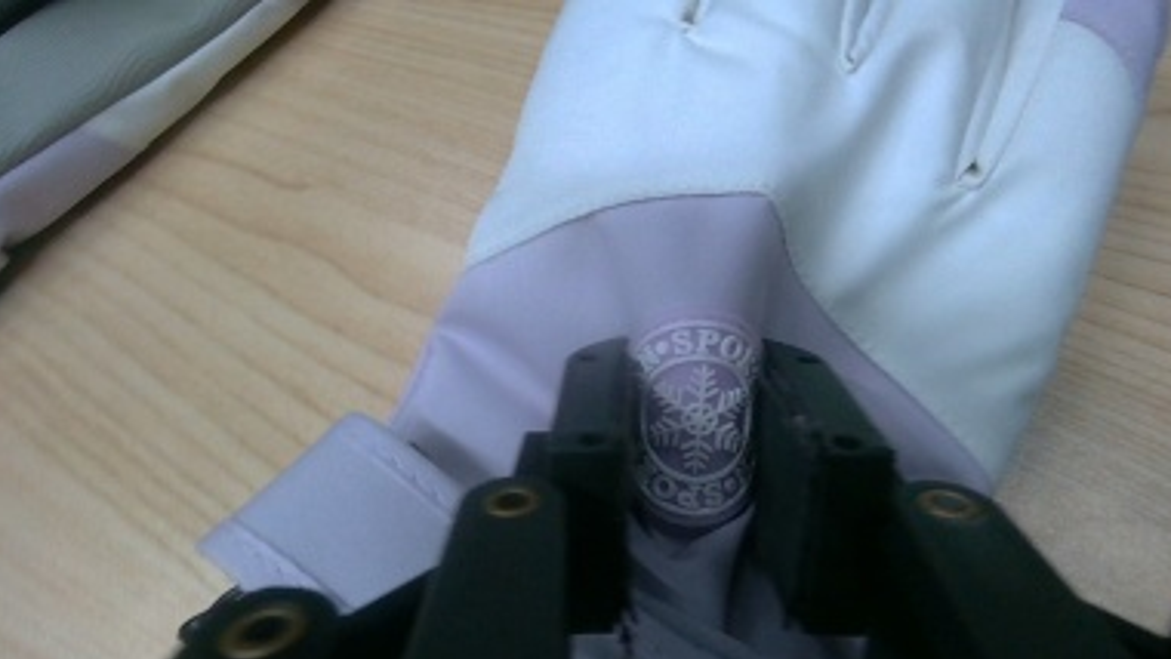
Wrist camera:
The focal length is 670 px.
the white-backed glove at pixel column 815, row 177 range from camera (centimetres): 9
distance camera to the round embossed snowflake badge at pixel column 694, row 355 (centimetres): 9
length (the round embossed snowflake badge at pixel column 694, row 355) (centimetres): 3
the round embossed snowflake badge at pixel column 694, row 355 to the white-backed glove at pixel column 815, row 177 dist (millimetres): 29
